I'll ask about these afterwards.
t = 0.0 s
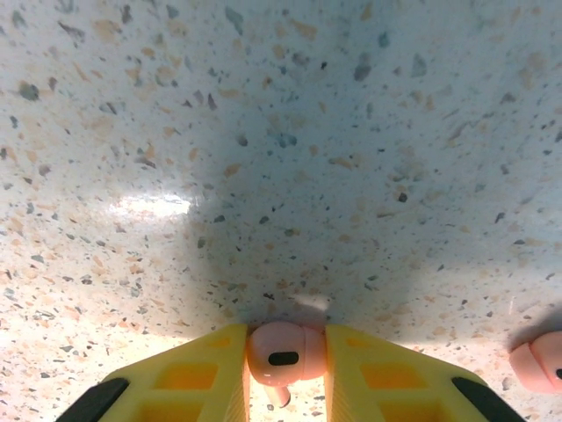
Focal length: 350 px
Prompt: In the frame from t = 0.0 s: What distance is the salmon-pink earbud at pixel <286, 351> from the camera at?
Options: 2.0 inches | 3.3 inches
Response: 3.3 inches

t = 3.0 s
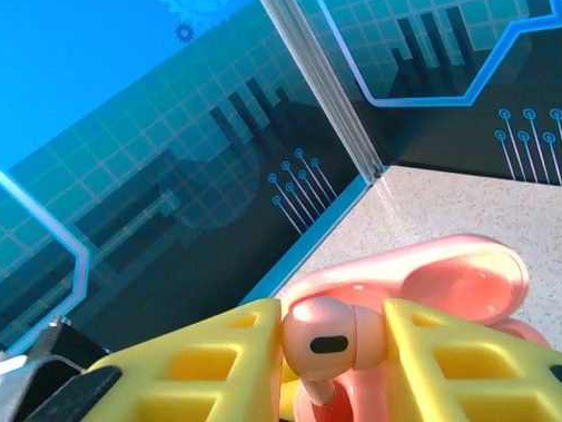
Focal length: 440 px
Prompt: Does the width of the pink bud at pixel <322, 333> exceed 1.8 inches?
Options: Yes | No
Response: No

